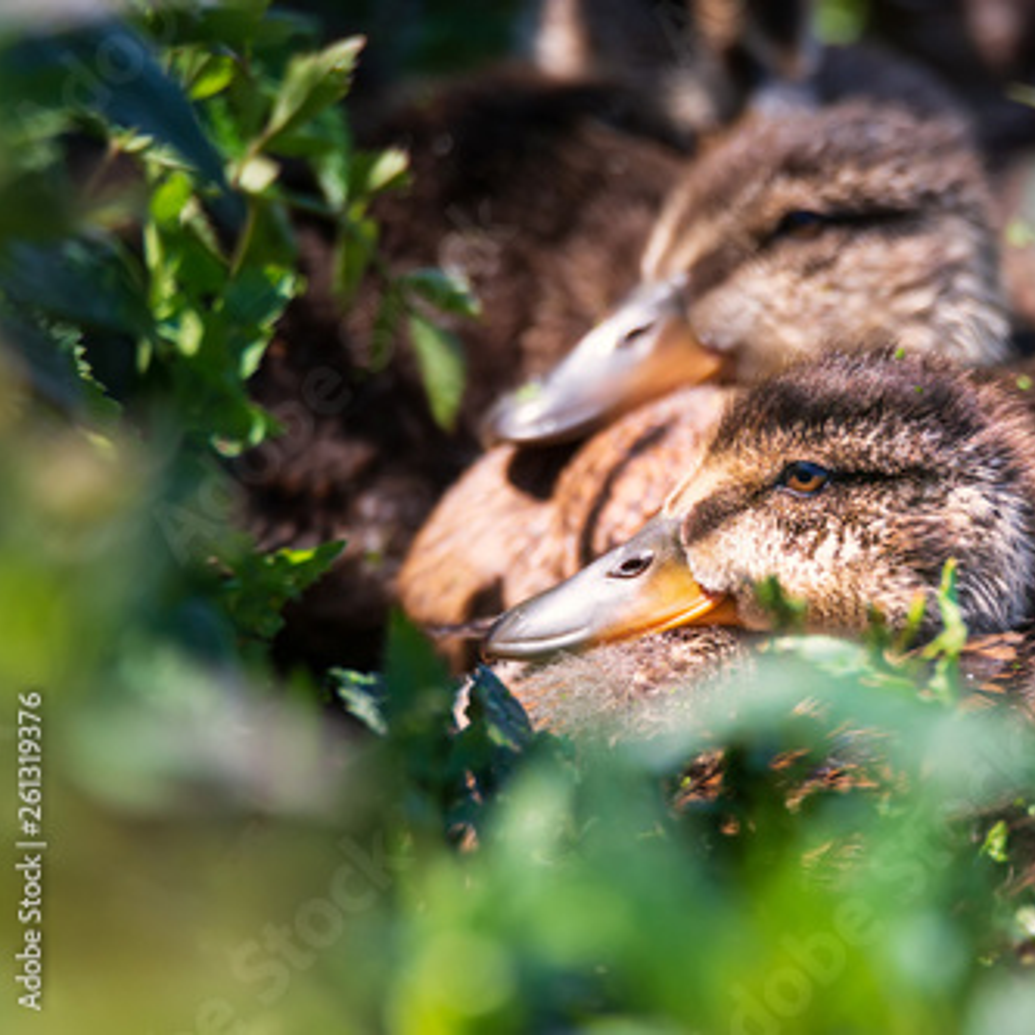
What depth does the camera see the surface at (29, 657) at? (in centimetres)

31

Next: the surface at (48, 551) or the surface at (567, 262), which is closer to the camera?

surface at (48, 551)

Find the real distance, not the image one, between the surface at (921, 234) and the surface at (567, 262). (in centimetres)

9

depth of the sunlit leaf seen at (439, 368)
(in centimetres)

51

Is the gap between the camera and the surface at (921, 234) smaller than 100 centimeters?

Yes

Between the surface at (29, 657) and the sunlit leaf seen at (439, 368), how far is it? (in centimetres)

21

